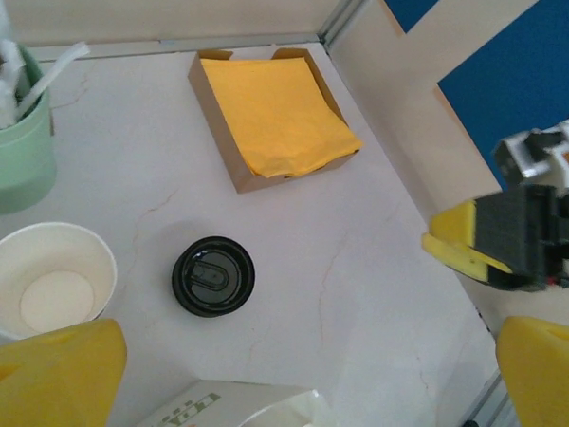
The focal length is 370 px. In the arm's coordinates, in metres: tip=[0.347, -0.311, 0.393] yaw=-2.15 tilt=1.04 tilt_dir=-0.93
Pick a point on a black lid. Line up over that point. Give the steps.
Black lid: pixel (213, 275)
Going straight down, the gripper lands at: (129, 386)
Error right in the picture ≈ 0.065 m
Error up in the picture ≈ 0.116 m
Picture right, in the arm's axes = (cos(yaw), sin(yaw)) = (cos(-2.15), sin(-2.15)) = (-0.547, -0.837)
Picture up, in the arm's axes = (-sin(yaw), cos(yaw)) = (0.837, -0.547)
Move = error right × picture right + error up × picture up = 0.065 × (-0.547, -0.837) + 0.116 × (0.837, -0.547) = (0.062, -0.118) m
Goal = tip + move = (0.347, -0.311) + (0.062, -0.118) = (0.409, -0.429) m
Length of the move = √(0.062² + (-0.118)²) = 0.133 m
Lined up before the move (within 0.02 m)? 0.133 ≥ 0.02, so no
